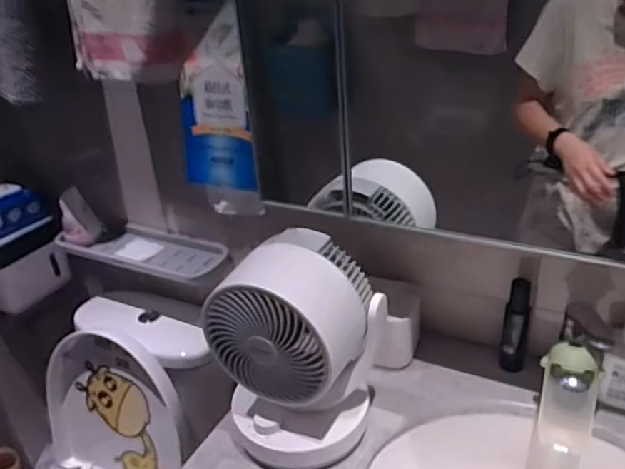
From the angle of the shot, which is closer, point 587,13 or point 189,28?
point 189,28

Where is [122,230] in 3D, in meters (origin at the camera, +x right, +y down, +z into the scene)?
(-0.442, -0.008, 1.351)

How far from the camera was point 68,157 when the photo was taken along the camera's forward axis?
48.75 inches

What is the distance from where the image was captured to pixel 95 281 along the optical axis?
150.2 cm

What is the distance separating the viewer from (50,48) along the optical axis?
105.5 centimetres

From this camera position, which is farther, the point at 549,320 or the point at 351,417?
the point at 549,320

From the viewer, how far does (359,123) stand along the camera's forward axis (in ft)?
8.122

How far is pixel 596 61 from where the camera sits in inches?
48.42

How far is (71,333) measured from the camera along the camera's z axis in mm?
1304

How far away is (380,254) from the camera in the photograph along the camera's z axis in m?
1.060

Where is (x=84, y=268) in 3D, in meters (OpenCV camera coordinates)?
(-0.576, 0.085, 1.472)

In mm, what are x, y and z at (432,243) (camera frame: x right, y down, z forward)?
(227, 16, 1071)

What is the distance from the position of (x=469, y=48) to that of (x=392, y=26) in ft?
1.424

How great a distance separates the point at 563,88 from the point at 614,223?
1.172ft

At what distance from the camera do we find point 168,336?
135.6 centimetres

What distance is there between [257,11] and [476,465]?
1.564m

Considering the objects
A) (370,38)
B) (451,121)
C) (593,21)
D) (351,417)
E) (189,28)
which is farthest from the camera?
(451,121)

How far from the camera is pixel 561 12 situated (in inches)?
48.94

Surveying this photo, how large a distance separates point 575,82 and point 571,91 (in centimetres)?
2.1

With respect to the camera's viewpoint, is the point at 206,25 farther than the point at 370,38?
No

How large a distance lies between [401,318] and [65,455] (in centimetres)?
106.6

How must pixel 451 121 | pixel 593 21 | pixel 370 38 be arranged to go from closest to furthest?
pixel 593 21 < pixel 370 38 < pixel 451 121

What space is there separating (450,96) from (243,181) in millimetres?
1892
